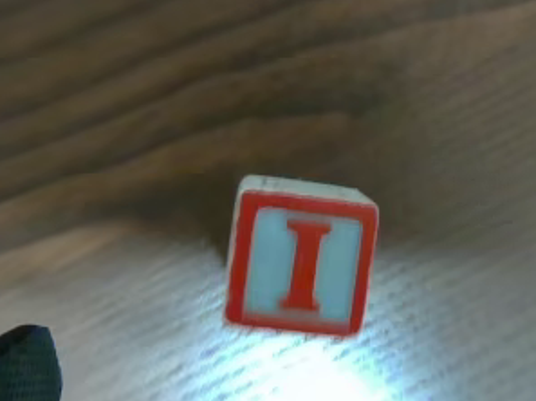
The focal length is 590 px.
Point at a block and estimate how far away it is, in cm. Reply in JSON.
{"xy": [305, 223], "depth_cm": 12.3}
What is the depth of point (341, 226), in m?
0.124
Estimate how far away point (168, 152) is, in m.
0.150
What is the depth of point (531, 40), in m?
0.158
